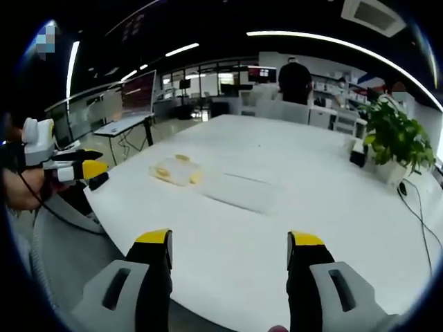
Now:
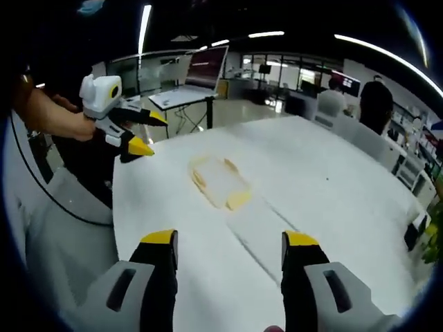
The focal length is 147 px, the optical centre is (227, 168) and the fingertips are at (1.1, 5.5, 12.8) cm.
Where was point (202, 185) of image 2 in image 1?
[166, 175]
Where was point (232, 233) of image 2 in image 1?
[203, 196]
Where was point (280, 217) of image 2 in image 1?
[235, 176]
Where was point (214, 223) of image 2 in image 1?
[187, 195]
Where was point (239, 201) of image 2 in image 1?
[198, 176]
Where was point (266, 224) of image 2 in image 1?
[227, 183]
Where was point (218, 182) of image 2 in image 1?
[177, 171]
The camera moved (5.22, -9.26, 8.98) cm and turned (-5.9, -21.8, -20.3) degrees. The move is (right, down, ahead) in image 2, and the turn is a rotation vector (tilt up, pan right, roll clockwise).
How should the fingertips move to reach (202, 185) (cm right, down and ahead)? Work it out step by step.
In image 1: (166, 175)
Lens distortion: small
Without the rotation = (166, 175) rotated by (5.9, 21.8, 20.3) degrees = (228, 149)
Shift in y = 149 - 185 = -36 px
Pixels from centre = 149 - 168 = -19 px
Depth = (focal length · move down - pixels from centre · move ahead) / shift = (147 · (-9.26) - (-19) · 8.98) / (-36) = (-1361.22 - (-170.62)) / (-36) = -1190.6 / (-36) = 33.1 cm
Right of the camera = (x - centre x) · depth / focal length = (202 - 227) · 33.1 / 147 = -5.6 cm
Down from the camera = (y - centre y) · depth / focal length = (185 - 168) · 33.1 / 147 = 3.8 cm
Offset = (right, down, depth) - fingertips = (-5.6, 3.8, 33.1) - (1.1, 5.5, 12.8) = (-6.7, -1.7, 20.3) cm
Between the fingers? no
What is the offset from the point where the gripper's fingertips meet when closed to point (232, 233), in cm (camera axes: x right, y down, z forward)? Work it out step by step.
In image 1: (203, 196)
Lens distortion: too large to triangulate
Depth by eye ≈ 26.1 cm
Right of the camera ≈ 1.0 cm
Down from the camera ≈ 12.4 cm
Offset = (right, down, depth) - fingertips = (1.0, 12.4, 26.1) - (1.1, 5.5, 12.8) = (-0.1, 6.9, 13.3) cm
Between the fingers? no
